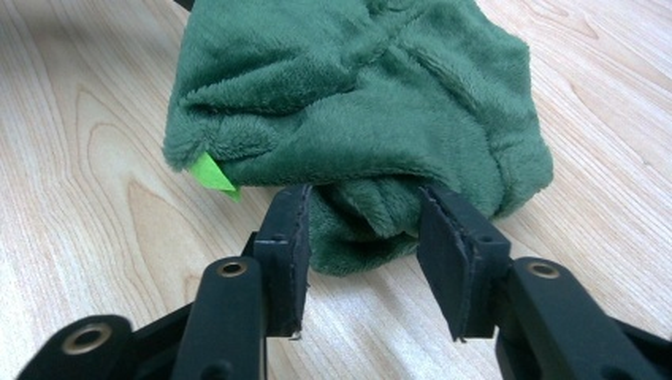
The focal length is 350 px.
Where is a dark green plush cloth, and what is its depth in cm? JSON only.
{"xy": [355, 97], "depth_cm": 12.4}
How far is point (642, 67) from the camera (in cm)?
21.1
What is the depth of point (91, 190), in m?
0.159
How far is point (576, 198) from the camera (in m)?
0.166
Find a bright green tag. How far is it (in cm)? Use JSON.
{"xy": [206, 171], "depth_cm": 12.4}
